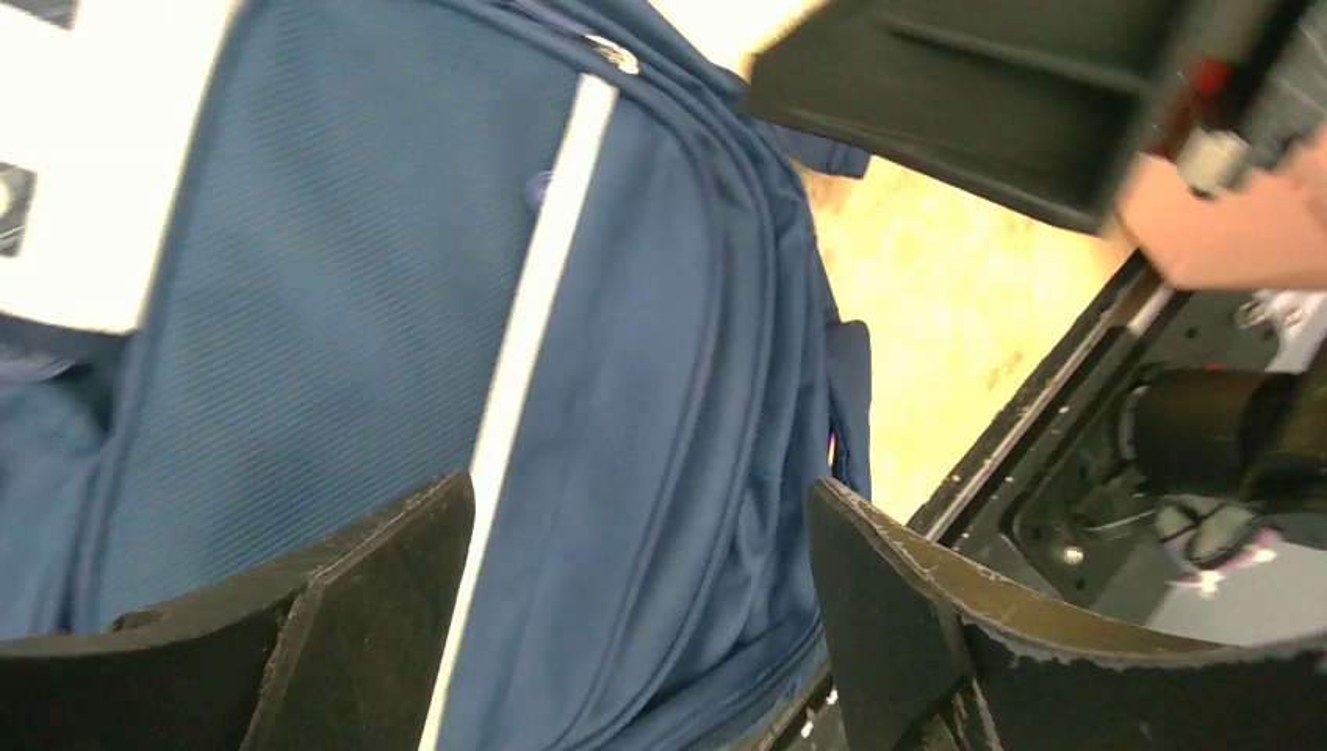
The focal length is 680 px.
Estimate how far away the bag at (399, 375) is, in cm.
22.0
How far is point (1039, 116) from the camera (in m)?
0.124
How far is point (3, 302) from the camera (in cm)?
17.6
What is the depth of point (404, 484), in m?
0.215
